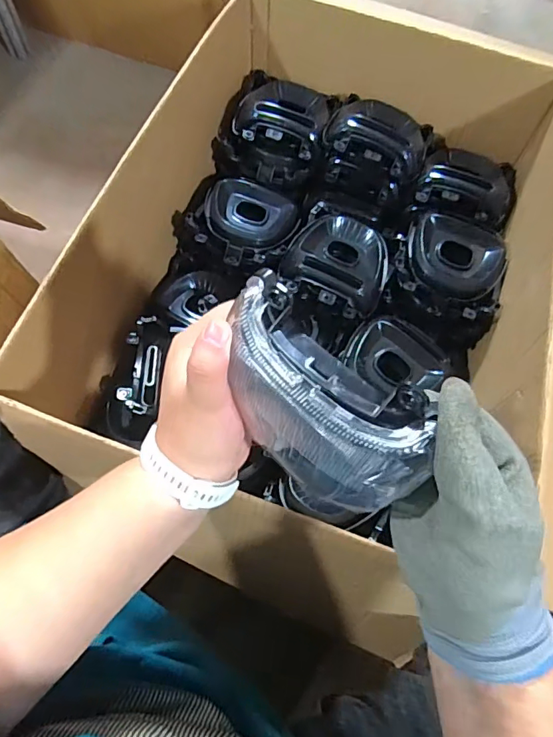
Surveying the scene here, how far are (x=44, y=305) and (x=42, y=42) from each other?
44.29 inches

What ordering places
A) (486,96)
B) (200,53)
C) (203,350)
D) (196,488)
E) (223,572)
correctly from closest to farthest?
(203,350) → (196,488) → (223,572) → (200,53) → (486,96)

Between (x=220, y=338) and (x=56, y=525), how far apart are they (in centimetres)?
15.8

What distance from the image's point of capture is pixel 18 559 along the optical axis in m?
0.282

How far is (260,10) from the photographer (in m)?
0.621

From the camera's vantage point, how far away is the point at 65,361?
495 millimetres

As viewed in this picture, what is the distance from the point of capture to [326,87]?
2.228ft

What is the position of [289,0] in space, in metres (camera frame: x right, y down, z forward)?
(0.016, -0.465, 0.609)

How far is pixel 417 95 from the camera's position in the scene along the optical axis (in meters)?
0.658

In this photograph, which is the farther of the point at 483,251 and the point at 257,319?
the point at 483,251

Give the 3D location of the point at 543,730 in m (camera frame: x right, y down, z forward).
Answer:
(0.126, 0.171, 0.227)

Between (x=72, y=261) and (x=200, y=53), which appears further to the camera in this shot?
(x=200, y=53)

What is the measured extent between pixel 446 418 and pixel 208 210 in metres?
0.519

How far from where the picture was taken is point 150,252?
2.037ft

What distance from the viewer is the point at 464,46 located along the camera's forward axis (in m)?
0.595

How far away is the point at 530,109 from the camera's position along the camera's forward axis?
610 millimetres

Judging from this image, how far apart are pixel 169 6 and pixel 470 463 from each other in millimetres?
1253

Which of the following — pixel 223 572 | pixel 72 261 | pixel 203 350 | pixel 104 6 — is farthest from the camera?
pixel 104 6

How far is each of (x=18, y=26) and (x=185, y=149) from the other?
2.877 ft

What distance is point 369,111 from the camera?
64.4cm

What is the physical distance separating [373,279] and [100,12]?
0.984 metres

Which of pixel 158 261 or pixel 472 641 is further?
pixel 158 261

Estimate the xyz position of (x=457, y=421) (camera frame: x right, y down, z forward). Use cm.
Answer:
(7.6, 2.2, 20.2)
